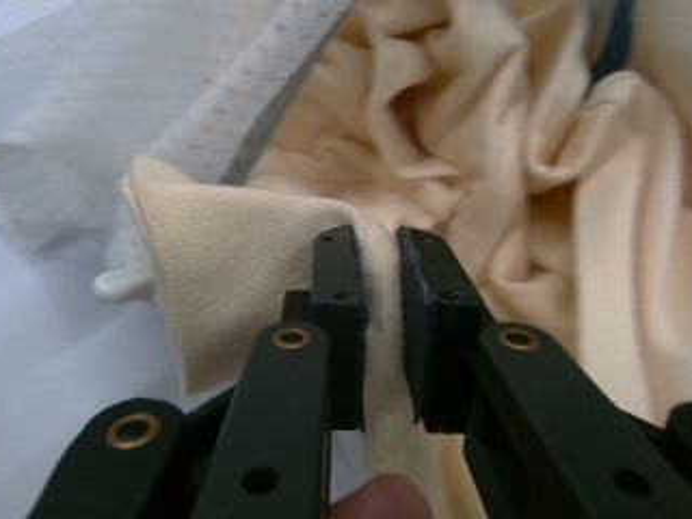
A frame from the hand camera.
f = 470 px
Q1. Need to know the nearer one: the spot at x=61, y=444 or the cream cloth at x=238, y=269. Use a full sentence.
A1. Comparing the spot at x=61, y=444 and the cream cloth at x=238, y=269, the smaller distance from the camera belongs to the cream cloth at x=238, y=269.

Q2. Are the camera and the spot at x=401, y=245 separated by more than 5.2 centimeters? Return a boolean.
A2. True

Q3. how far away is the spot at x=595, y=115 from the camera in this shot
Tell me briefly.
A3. The spot at x=595, y=115 sits 12.1 centimeters from the camera.

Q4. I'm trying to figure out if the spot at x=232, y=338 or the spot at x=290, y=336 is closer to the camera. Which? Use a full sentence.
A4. In this photo, of the spot at x=232, y=338 and the spot at x=290, y=336, the one closer to the camera is the spot at x=290, y=336.

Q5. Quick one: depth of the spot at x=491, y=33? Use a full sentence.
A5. The z-distance from the camera to the spot at x=491, y=33 is 11.3 centimeters.

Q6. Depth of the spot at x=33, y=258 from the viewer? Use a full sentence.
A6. Seen from the camera, the spot at x=33, y=258 lies at a depth of 16.7 centimeters.

